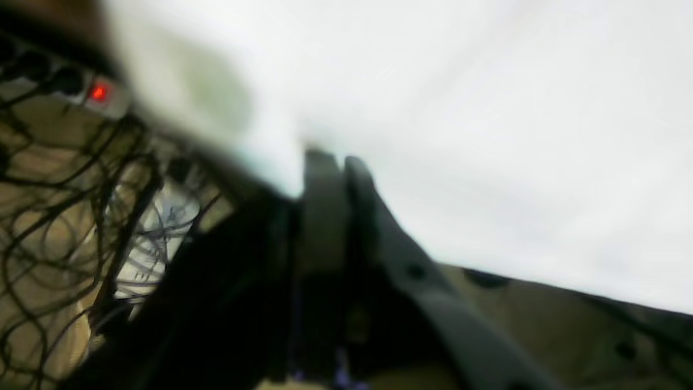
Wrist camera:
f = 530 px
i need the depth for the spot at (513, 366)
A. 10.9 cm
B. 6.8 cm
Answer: B
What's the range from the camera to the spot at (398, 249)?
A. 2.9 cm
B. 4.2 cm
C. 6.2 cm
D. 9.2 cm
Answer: D
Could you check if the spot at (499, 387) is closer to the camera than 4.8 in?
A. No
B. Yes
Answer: B
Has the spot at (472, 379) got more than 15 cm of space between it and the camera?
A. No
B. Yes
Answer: A
